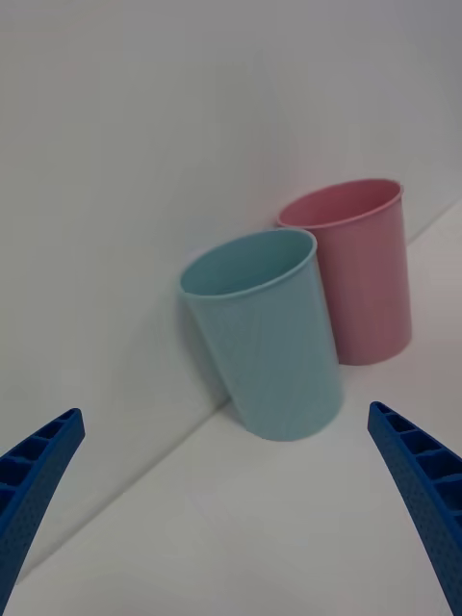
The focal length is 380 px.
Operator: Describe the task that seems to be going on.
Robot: The gripper seems to be approaching two open containers, perhaps to pick one up or put something in it.
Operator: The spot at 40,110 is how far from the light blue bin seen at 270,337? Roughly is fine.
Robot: Approx. 31 cm.
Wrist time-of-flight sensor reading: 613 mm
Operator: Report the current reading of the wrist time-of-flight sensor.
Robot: The wrist time-of-flight sensor reads 613 mm.
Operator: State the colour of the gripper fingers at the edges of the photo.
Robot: The gripper fingers are blue.
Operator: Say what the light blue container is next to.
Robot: A pink container
